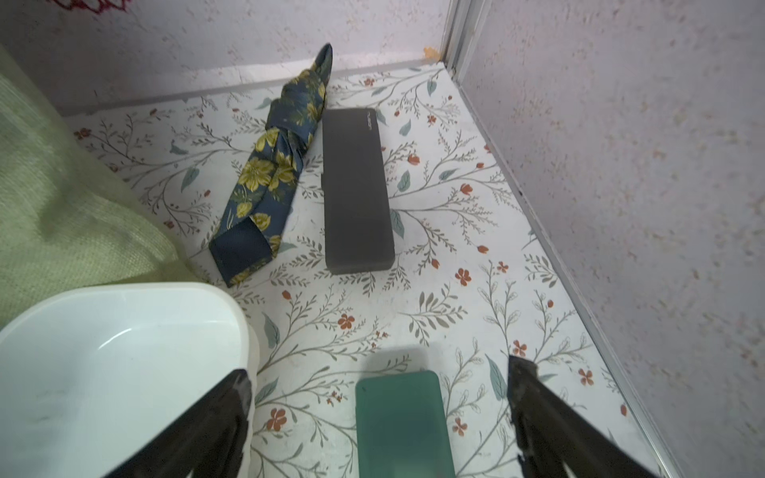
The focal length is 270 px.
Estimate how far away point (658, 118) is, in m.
0.224
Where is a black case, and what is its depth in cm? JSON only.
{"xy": [357, 210], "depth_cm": 28.3}
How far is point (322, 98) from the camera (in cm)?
33.6
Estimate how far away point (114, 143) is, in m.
0.326
